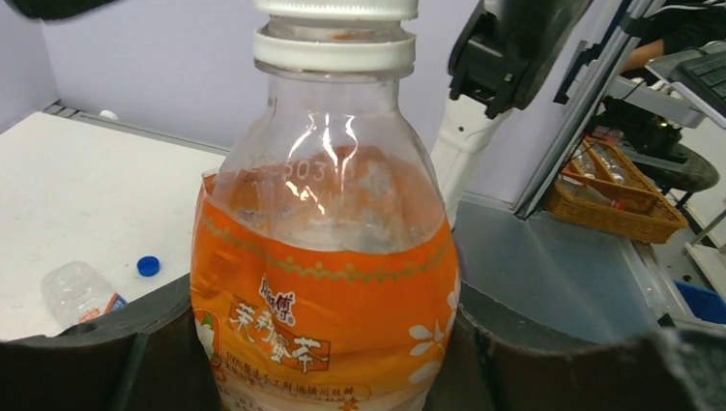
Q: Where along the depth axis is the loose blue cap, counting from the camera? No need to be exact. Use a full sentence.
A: The loose blue cap appears at a camera distance of 23 in.
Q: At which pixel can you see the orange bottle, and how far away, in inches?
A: <323, 286>, 3 in
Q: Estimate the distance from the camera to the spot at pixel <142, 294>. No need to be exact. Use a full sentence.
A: The spot at pixel <142, 294> lies at roughly 22 in from the camera.
